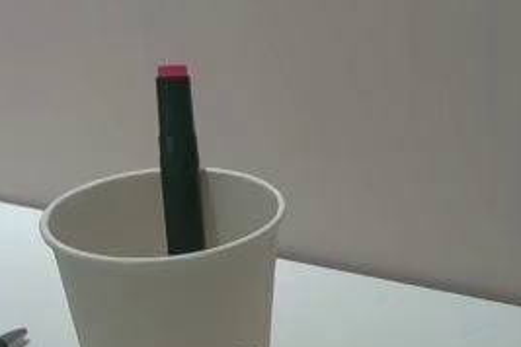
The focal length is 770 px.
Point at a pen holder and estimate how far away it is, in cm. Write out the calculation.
Pixel: (168, 312)
Edge pixels: (79, 339), (274, 277)
Span in the image = √((274 - 79)² + (339 - 277)²) = 205 px
Physical span ≈ 7.3 cm
Depth = focal length × physical span / span in the image = 770 × 7.3 / 205 = 27.4 cm
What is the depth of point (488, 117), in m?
0.420
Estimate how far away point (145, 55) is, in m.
0.486
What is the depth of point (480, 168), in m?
0.432
